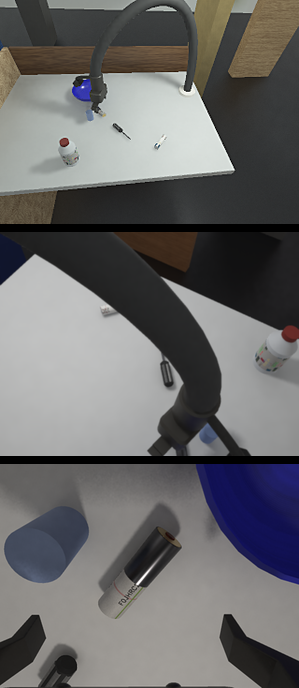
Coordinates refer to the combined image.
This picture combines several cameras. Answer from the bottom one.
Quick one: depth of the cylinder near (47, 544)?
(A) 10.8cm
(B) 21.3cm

(A) 10.8cm

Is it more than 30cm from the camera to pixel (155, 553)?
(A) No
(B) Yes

(A) No

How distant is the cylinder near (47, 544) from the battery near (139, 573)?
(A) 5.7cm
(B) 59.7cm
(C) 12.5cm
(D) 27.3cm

(A) 5.7cm

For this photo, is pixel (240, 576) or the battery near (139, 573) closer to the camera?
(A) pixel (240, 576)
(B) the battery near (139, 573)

(B) the battery near (139, 573)

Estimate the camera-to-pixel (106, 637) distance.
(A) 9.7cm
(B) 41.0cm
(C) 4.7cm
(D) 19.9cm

(D) 19.9cm

